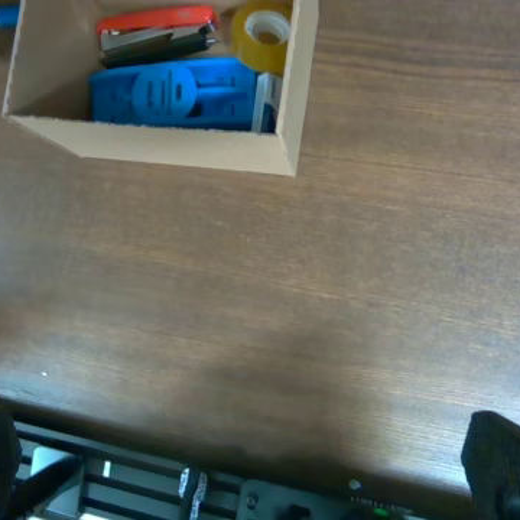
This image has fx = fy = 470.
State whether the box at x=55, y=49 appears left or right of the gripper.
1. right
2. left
2
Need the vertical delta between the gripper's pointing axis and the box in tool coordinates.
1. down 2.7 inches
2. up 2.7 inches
2
